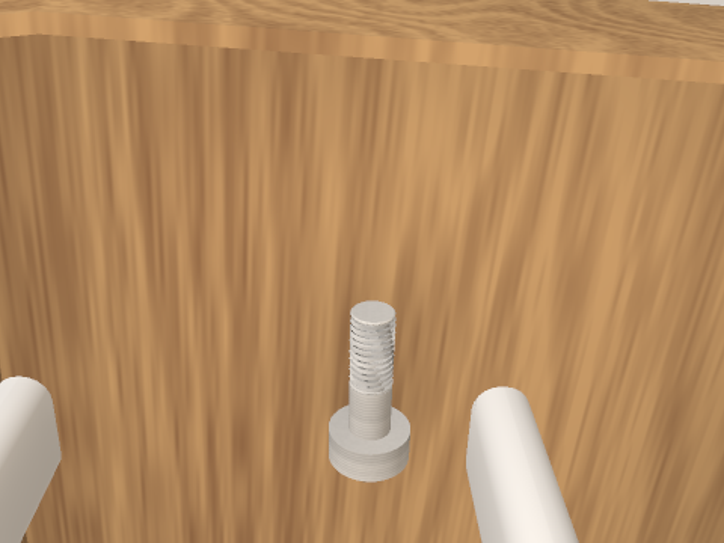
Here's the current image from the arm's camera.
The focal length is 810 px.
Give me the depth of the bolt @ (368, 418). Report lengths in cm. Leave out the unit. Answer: 14.4
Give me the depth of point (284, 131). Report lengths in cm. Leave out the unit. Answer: 13.1
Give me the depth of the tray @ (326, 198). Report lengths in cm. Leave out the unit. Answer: 13.6
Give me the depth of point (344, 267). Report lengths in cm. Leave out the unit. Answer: 14.2
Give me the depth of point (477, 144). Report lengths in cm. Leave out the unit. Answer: 13.2
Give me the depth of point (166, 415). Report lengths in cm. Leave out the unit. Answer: 15.8
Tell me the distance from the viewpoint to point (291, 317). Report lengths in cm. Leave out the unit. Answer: 14.7
